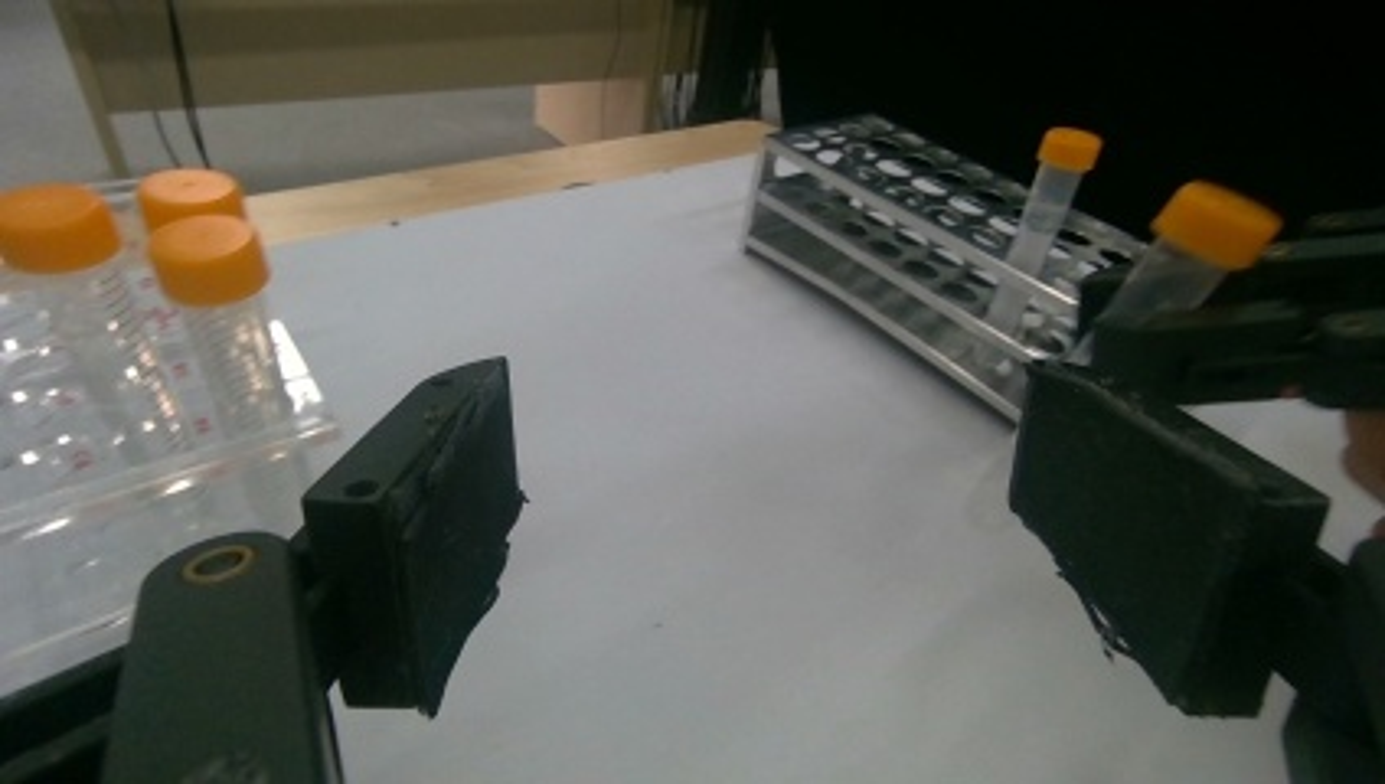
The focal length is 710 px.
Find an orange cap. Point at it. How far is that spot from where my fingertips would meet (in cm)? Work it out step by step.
Where the fingertips would meet: pixel (754, 404), depth ≈ 11.2 cm
Orange cap: pixel (1220, 223), depth ≈ 15.1 cm
Ahead = object depth − fingertip depth = 15.1 − 11.2 = 3.9 cm
Right of the fingertips ≈ 10.3 cm
Down from the fingertips ≈ -3.8 cm
Straight-line distance = √(ahead² + right² + down²) = √(3.9² + 10.3² + (-3.8)²) = 11.7 cm
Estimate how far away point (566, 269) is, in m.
0.39
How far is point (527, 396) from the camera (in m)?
0.31
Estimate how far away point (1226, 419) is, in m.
0.37
